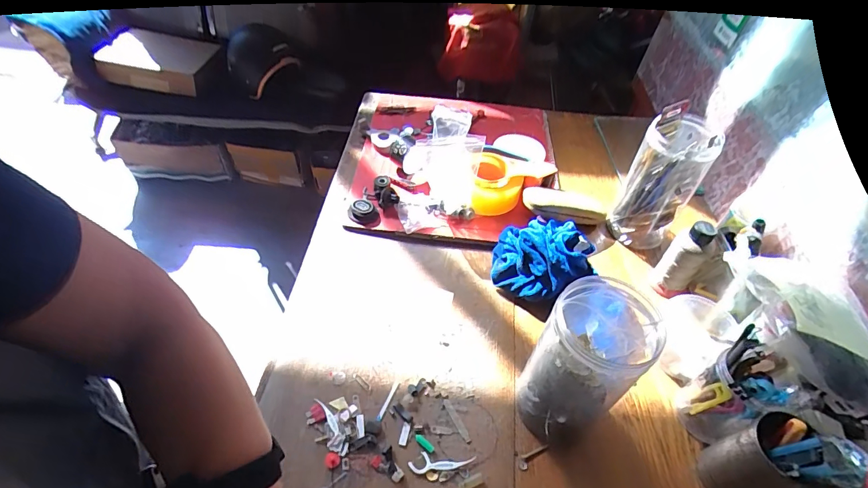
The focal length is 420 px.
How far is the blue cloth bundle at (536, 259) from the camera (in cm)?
63.4
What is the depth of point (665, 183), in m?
0.621
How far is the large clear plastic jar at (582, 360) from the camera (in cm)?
45.6
